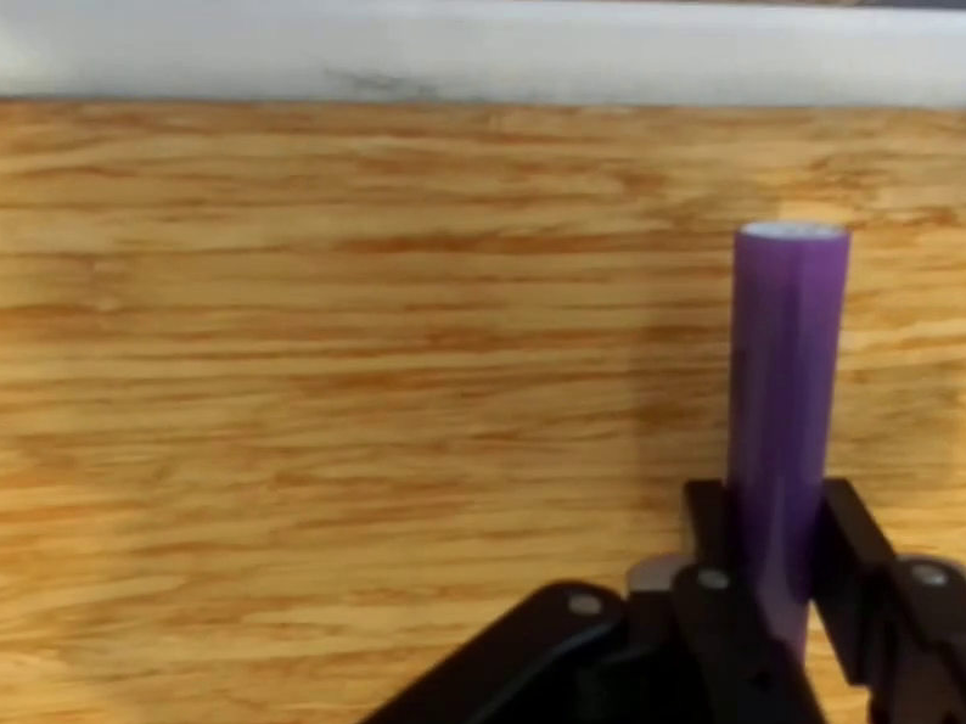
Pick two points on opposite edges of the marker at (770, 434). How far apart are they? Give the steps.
Actual span ≈ 1.6 cm
Edge pixels: (730, 432), (827, 439)
Span in the image = √((827 - 730)² + (439 - 432)²) = 97 px
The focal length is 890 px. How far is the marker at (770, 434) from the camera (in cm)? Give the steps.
Distance = focal length · actual span / span in the image = 890 · 1.6 / 97 = 14.7 cm
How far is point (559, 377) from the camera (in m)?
0.169
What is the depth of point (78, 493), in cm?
15.8
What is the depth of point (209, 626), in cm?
17.1
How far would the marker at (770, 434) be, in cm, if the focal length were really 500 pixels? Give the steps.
Distance = focal length · actual span / span in the image = 500 · 1.6 / 97 = 8.2 cm
